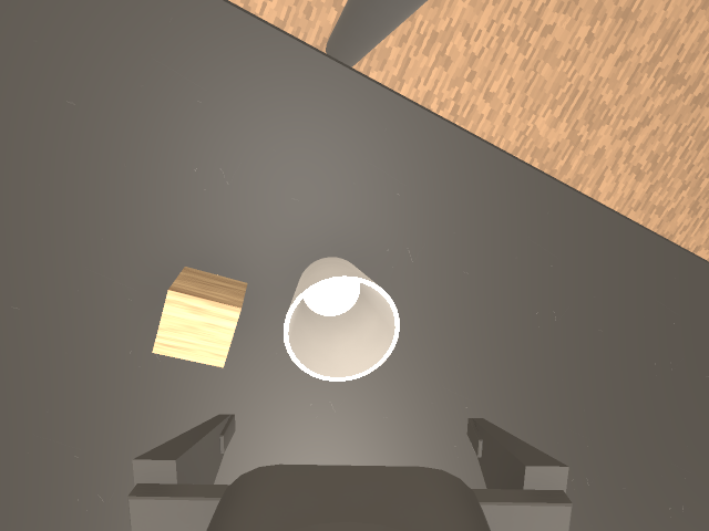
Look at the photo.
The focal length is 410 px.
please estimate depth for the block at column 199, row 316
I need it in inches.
11.1 inches

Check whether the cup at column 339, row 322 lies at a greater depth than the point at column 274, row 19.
no

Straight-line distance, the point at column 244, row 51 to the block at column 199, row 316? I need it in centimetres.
18.2 centimetres

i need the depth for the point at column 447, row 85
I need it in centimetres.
113.9 centimetres

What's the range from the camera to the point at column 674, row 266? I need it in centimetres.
38.9 centimetres

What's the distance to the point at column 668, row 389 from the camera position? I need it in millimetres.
439 millimetres

